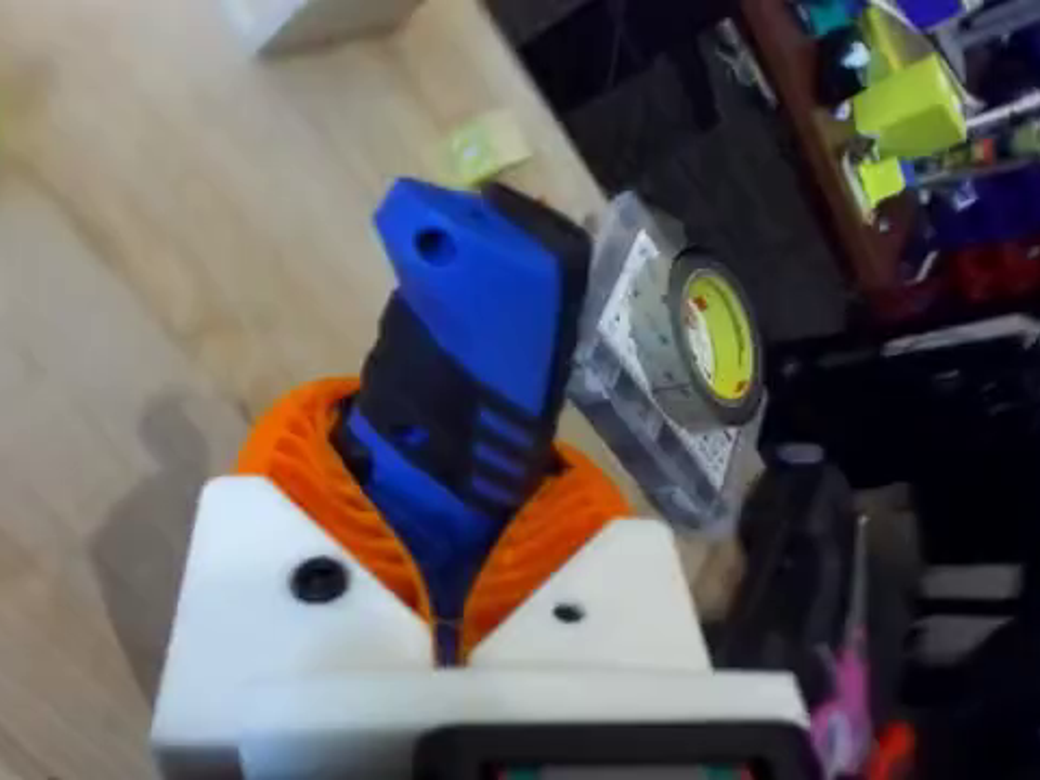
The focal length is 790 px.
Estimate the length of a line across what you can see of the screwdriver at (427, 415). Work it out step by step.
Actual span ≈ 4.7 cm
Opposite edges: (353, 401), (553, 439)
Span in the image = √((553 − 353)² + (439 − 401)²) = 204 px
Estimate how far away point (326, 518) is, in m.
0.15
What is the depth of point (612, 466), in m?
0.48
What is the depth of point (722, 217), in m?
2.69
